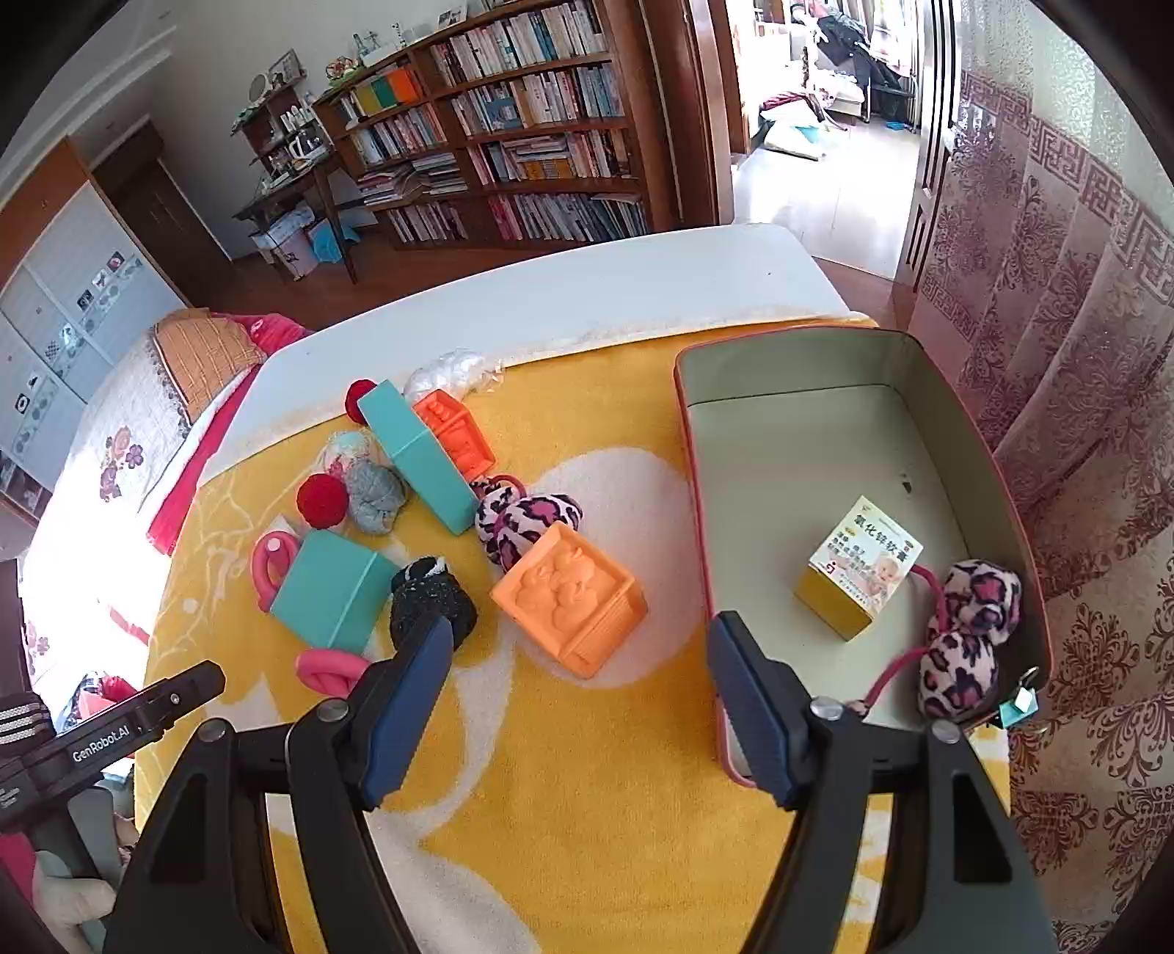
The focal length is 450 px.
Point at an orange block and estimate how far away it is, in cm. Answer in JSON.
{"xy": [569, 594], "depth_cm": 20.9}
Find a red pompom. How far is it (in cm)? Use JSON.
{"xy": [323, 498], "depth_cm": 28.9}
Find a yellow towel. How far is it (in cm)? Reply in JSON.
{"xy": [560, 813], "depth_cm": 19.7}
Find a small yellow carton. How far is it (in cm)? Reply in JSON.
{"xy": [858, 568], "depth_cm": 18.1}
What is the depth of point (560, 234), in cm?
166.0
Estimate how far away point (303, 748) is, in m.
0.060
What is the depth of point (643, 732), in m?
0.212
